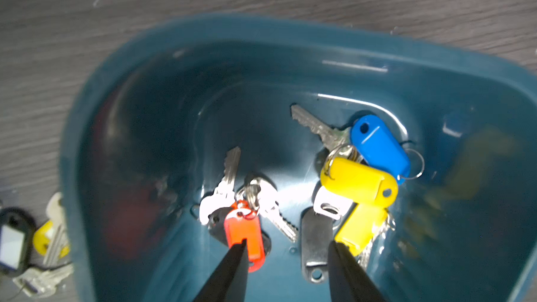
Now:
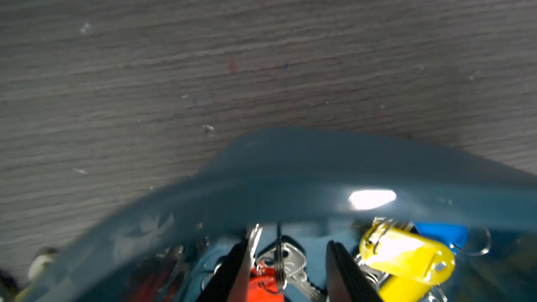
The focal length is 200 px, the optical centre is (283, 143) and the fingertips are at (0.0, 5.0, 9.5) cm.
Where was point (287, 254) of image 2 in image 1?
[259, 188]
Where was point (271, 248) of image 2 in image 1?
[247, 184]
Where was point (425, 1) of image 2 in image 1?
out of view
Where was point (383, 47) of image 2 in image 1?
[319, 10]
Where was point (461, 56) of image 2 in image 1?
[380, 15]
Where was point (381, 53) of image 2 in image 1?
[318, 15]
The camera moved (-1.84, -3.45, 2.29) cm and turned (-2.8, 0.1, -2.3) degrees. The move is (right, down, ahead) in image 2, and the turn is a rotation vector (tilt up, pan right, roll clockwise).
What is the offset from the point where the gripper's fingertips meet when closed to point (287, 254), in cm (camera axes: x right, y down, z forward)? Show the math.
Match in image 1: (259, 188)
Lens distortion: small
Corrected for the turn = (259, 188) rotated by (2.8, -0.1, 2.3) degrees = (257, 177)
Shift in y = 177 − 254 = -77 px
Pixels from centre = 177 − 143 = 34 px
Depth = (focal length × move down − pixels from centre × move ahead) / shift = (200 × (-3.45) − 34 × 2.29) / (-77) = (-690 − 77.86) / (-77) = -767.86 / (-77) = 10.0 cm
Right of the camera ≈ 0.2 cm
Down from the camera ≈ 5.2 cm
Offset = (right, down, depth) − fingertips = (0.2, 5.2, 10.0) − (0.0, 5.0, 9.5) = (0.2, 0.2, 0.5) cm
If I closed now, would that point be between the fingertips? yes
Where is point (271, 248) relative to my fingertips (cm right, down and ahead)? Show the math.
Match in image 1: (247, 184)
Lens distortion: small
Corrected for the turn = (247, 184) rotated by (2.8, -0.1, 2.3) degrees = (246, 172)
Shift in y = 172 − 248 = -76 px
Pixels from centre = 172 − 143 = 29 px
Depth = (focal length × move down − pixels from centre × move ahead) / shift = (200 × (-3.45) − 29 × 2.29) / (-76) = (-690 − 66.41) / (-76) = -756.41 / (-76) = 10.0 cm
Right of the camera ≈ -0.6 cm
Down from the camera ≈ 4.9 cm
Offset = (right, down, depth) − fingertips = (-0.6, 4.9, 10.0) − (0.0, 5.0, 9.5) = (-0.6, -0.1, 0.5) cm
If I closed now, would that point be between the fingertips? yes
